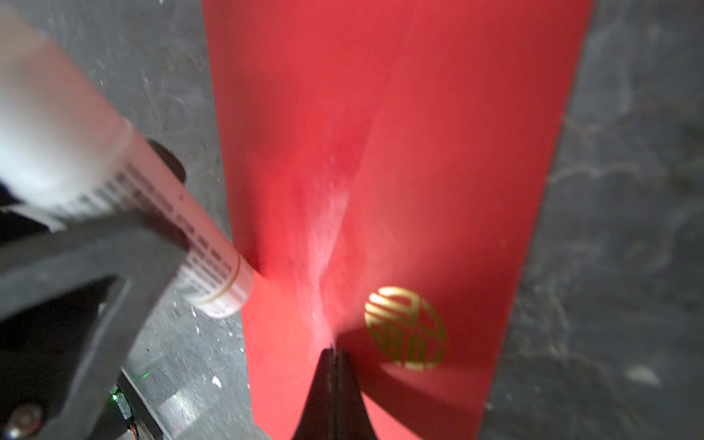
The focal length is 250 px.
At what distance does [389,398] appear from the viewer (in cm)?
8.7

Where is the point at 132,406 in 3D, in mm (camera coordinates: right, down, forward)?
(-289, 248, 349)

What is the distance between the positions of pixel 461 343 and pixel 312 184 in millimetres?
62

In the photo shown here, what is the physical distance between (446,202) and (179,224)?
0.235ft

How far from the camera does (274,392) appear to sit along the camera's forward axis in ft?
0.440

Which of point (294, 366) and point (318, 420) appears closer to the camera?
point (318, 420)

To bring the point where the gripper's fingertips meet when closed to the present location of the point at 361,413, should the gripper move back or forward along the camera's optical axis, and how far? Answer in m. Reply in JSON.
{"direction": "back", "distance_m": 0.031}

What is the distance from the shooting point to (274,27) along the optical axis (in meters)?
0.077

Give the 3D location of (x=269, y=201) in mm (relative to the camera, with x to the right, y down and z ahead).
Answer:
(-27, -7, 97)

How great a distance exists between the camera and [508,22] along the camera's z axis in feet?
0.156

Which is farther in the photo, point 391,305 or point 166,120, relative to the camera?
point 166,120

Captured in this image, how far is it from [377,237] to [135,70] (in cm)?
15.6

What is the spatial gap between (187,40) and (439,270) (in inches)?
5.01

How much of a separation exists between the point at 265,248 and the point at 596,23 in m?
0.107

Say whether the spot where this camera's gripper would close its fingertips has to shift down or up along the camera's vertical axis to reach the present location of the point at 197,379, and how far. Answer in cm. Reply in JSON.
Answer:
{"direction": "down", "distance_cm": 7.0}

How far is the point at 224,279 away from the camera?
8.9cm

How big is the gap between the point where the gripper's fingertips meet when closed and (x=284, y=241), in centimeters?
4.7

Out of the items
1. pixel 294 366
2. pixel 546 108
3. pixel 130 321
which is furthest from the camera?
pixel 294 366

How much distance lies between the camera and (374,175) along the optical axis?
6.9cm

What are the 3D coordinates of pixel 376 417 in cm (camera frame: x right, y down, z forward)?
(1.5, 7.0, 9.3)

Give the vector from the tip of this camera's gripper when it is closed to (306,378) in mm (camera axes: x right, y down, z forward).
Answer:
(-13, 18, 20)

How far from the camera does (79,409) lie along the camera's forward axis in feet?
0.239

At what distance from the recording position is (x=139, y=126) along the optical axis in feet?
0.478

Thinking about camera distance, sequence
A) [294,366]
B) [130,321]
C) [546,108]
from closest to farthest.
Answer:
[546,108] → [130,321] → [294,366]

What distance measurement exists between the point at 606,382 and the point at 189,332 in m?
0.217

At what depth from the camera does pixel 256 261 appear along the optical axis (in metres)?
0.113

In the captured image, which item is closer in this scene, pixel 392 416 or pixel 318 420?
pixel 318 420
